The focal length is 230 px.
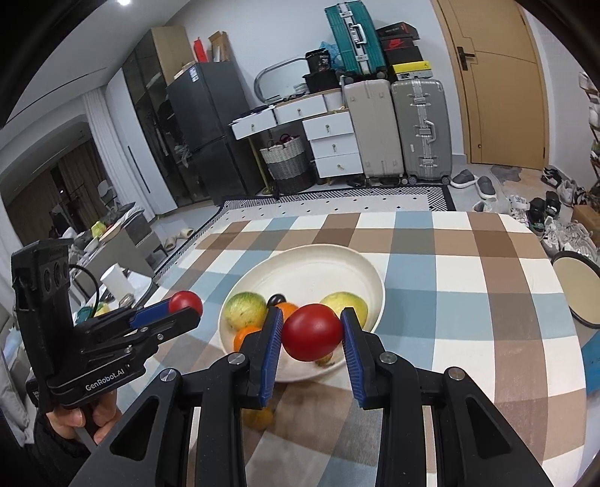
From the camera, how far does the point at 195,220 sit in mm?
2194

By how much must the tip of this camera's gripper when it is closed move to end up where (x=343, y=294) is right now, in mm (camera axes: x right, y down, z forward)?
(28, -5, 76)

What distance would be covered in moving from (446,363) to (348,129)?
5.040 ft

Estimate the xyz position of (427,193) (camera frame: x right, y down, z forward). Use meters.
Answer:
(0.727, -0.408, 1.263)

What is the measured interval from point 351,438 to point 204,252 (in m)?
0.447

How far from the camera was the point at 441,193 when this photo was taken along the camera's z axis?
1.233m

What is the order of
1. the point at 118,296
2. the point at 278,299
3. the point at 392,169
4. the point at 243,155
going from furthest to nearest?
the point at 243,155, the point at 392,169, the point at 118,296, the point at 278,299

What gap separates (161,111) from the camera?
1719 mm

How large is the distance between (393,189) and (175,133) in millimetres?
2226

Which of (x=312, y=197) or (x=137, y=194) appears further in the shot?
(x=137, y=194)

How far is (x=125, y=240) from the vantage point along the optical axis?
0.985 meters

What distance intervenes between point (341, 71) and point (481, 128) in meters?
1.179

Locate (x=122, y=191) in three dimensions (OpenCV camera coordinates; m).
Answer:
(-2.677, -0.963, 2.348)

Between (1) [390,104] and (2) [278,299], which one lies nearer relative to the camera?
(2) [278,299]

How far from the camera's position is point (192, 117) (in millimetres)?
1565

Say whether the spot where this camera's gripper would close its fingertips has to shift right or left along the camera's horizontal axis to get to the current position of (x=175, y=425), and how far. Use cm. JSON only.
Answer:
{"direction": "left", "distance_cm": 4.1}

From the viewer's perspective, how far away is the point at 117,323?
150 millimetres

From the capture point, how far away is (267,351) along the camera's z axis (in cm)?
8.0

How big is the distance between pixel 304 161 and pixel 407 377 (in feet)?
6.120

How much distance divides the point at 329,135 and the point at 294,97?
1.388ft

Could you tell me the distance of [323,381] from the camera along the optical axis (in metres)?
0.191

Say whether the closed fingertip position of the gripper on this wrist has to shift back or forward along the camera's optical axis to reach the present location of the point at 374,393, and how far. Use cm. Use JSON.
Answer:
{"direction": "back", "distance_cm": 6.8}

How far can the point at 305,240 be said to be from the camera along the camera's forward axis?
38.3cm

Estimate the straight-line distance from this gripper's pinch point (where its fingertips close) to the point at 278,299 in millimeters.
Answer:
125

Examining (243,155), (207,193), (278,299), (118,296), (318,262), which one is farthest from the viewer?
(207,193)

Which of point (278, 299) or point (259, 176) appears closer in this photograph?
point (278, 299)

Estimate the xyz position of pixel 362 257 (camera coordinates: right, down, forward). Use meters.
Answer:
(0.061, -0.002, 0.270)
